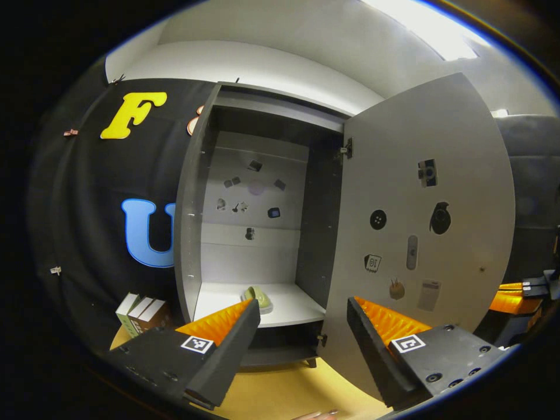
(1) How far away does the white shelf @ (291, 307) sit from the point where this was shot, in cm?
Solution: 47.5 cm
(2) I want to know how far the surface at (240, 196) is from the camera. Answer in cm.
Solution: 64.7 cm
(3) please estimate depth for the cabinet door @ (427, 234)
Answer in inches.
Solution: 8.2 in
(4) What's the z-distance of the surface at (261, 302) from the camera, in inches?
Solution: 17.6 in
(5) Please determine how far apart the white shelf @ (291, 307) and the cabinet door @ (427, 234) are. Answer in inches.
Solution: 16.9 in
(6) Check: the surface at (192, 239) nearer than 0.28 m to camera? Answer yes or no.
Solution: no
